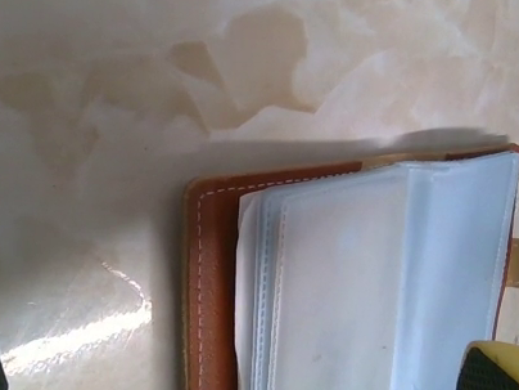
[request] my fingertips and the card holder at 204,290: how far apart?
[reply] ~22 millimetres
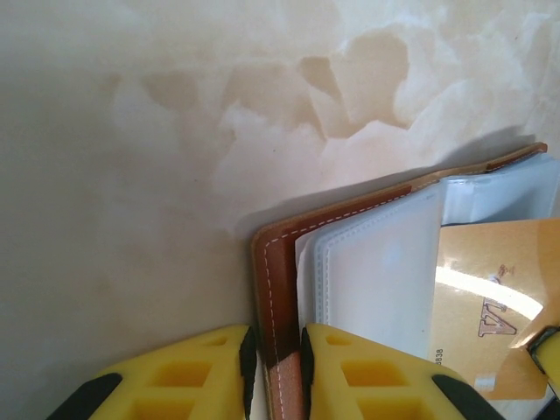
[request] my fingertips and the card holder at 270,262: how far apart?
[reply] ~25 millimetres
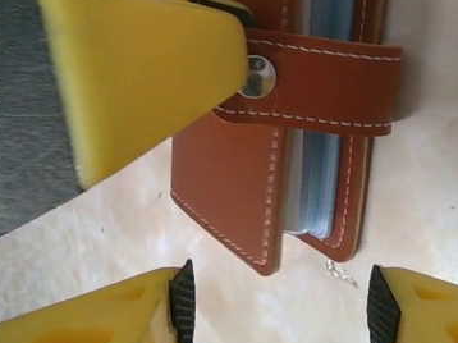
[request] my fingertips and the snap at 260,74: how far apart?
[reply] ~46 millimetres
